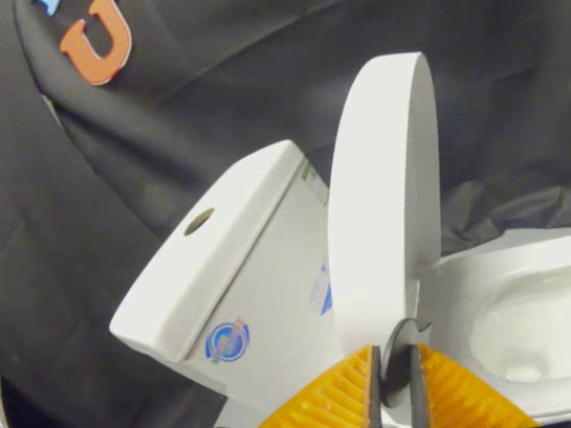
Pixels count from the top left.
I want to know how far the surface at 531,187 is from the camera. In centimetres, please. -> 81.4 centimetres
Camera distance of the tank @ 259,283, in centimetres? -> 36.2 centimetres
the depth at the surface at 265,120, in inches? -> 35.2 inches
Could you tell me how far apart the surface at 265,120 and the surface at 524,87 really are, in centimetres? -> 69.6 centimetres
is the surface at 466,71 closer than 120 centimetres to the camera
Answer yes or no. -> yes
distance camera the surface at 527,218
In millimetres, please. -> 869 millimetres
